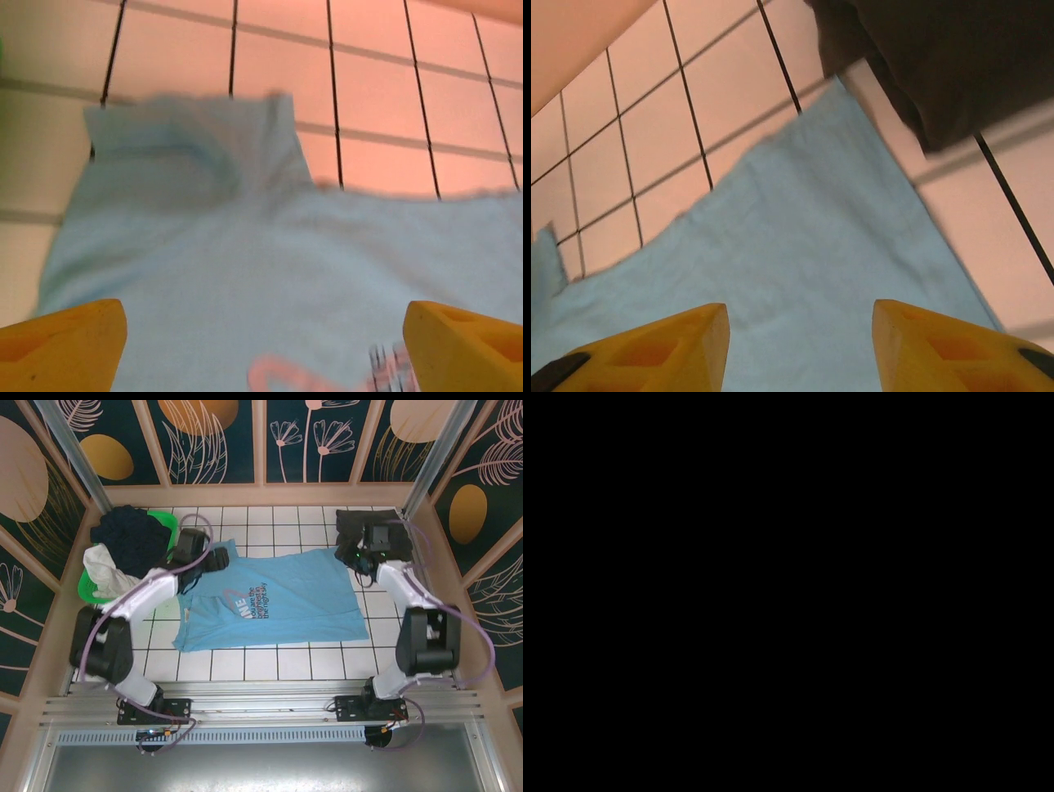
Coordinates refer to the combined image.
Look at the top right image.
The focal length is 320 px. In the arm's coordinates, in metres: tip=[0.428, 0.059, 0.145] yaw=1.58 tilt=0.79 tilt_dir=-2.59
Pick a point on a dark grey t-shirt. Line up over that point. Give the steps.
Dark grey t-shirt: pixel (956, 57)
Where the gripper would land: (892, 286)
Error right in the image ~ 0.050 m
Error up in the image ~ 0.127 m
Image right, in the arm's axes = (cos(yaw), sin(yaw)) = (cos(1.58), sin(1.58)) = (-0.009, 1.000)
Image up, in the arm's axes = (-sin(yaw), cos(yaw)) = (-1.000, -0.009)
Move = error right * image right + error up * image up = 0.050 * (-0.009, 1.000) + 0.127 * (-1.000, -0.009) = (-0.127, 0.049) m
Target = tip + move = (0.428, 0.059) + (-0.127, 0.049) = (0.301, 0.108) m
Distance to move = sqrt((-0.127)**2 + 0.049**2) = 0.136 m
Already lined up (within 0.02 m)? 0.136 >= 0.02, so no
